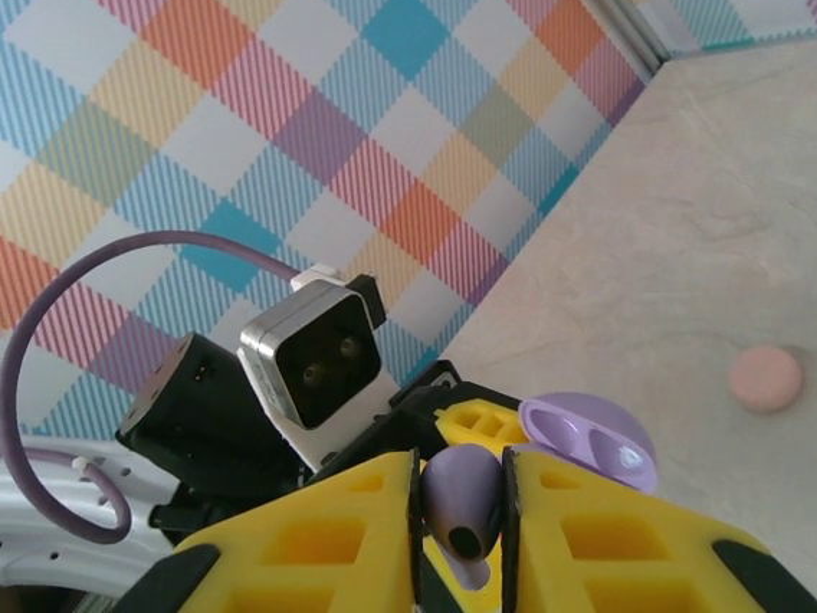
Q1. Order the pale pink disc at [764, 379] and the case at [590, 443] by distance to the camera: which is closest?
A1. the case

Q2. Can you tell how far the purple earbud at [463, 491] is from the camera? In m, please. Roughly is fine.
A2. 0.08 m

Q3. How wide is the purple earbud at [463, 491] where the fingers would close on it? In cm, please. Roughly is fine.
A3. 1 cm

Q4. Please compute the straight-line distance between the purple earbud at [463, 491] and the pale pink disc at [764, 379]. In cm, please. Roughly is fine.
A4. 39 cm

